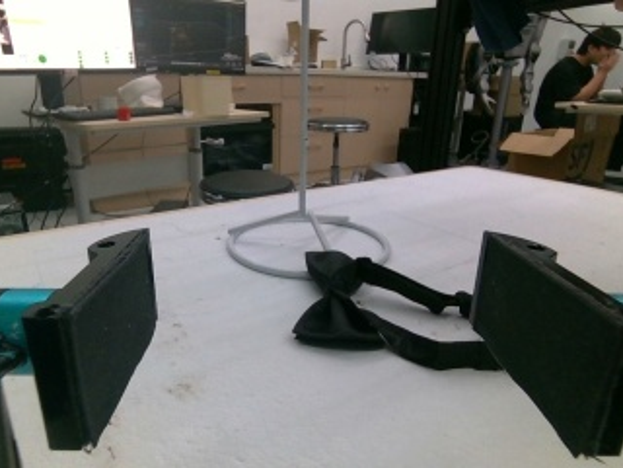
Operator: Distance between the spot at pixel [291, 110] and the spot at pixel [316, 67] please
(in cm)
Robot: 45.4 cm
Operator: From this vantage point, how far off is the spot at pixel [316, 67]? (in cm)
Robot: 311.2 cm
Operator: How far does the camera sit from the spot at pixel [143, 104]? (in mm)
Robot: 1679 mm
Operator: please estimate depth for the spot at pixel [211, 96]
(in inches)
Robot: 60.8 in
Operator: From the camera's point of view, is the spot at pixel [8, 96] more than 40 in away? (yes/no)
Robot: yes
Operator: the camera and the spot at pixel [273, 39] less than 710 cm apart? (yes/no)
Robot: yes
